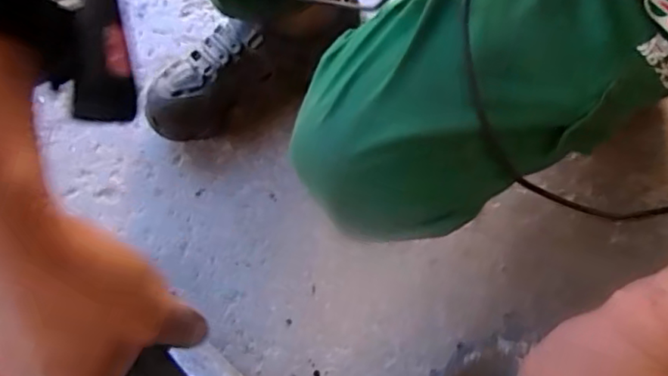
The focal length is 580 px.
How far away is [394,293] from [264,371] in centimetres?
14.9

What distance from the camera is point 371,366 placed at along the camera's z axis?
1.800 ft

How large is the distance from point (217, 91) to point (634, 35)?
16.50 inches

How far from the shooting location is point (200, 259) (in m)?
0.620

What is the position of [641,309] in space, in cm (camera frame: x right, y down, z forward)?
(17.3, 6.8, 30.8)

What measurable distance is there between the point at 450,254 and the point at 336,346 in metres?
0.151

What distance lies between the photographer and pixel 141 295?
267 millimetres

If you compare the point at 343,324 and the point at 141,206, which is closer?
the point at 343,324

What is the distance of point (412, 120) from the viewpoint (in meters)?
0.407

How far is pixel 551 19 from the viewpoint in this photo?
0.377 meters

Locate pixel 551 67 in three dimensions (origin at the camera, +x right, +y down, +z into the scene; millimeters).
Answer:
(145, -79, 383)

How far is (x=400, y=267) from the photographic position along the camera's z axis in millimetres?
594

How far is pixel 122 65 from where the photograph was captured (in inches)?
11.88

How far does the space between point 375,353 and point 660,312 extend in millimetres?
306

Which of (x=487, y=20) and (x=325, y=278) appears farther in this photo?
(x=325, y=278)

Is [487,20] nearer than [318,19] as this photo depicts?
Yes

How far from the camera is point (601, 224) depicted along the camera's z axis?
584 millimetres

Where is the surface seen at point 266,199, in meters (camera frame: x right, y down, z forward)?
(-0.071, 0.014, 0.645)

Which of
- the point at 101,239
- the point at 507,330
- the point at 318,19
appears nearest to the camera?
the point at 101,239

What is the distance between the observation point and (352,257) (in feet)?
1.972

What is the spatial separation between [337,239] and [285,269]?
0.062m

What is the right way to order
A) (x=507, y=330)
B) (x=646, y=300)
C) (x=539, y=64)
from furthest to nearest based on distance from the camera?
1. (x=507, y=330)
2. (x=539, y=64)
3. (x=646, y=300)
